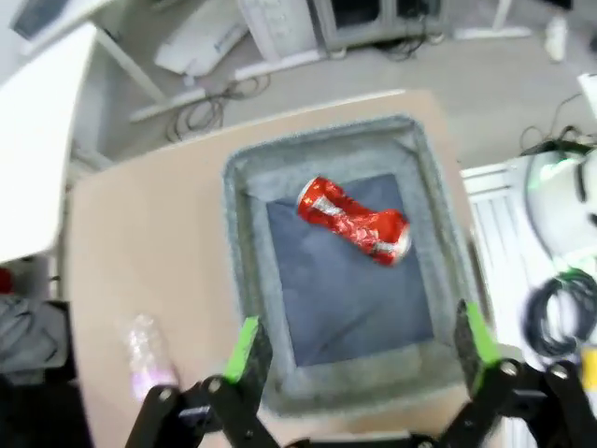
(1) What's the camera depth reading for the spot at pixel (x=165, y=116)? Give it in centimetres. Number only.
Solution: 158.9
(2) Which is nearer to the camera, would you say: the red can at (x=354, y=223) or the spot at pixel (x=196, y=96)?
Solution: red can at (x=354, y=223)
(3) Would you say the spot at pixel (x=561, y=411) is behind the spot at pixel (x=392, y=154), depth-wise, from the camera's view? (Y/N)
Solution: N
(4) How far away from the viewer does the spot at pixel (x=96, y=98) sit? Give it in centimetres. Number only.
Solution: 168.0
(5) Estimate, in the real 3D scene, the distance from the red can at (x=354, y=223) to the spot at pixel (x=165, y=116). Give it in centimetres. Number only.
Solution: 154.0
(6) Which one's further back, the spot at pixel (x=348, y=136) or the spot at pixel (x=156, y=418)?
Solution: spot at pixel (x=348, y=136)
